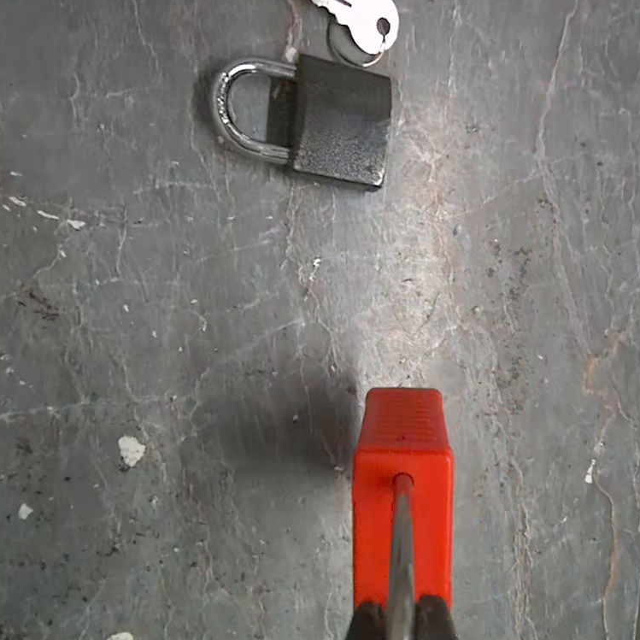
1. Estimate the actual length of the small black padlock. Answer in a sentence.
The overall length of the small black padlock works out to 0.050 m.
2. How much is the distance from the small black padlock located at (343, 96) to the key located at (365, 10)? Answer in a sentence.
The 3D distance between the small black padlock located at (343, 96) and the key located at (365, 10) comes to 0.031 m.
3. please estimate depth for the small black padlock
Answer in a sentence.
In camera coordinates, the small black padlock has a depth of 0.164 m.
